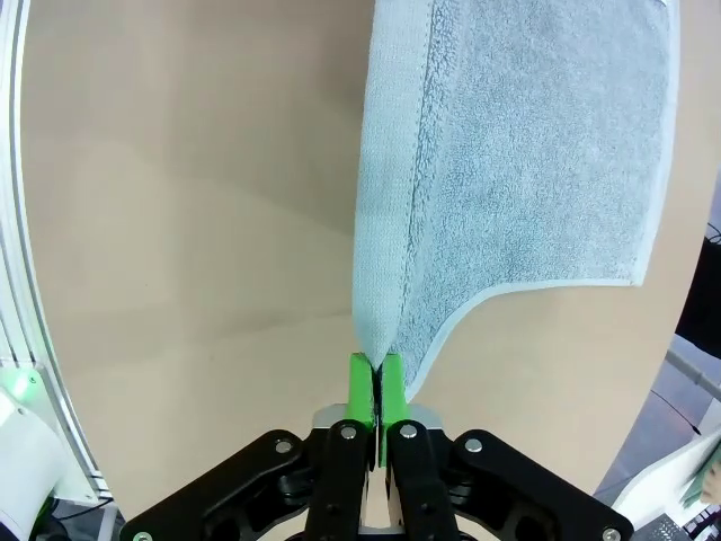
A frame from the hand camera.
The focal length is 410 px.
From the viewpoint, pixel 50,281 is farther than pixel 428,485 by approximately 12.8 cm.
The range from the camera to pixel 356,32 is 19.9 cm.
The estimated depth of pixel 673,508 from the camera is 70.7 cm.
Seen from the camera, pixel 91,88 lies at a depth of 17.6 cm.
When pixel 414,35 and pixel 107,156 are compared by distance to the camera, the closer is pixel 414,35.
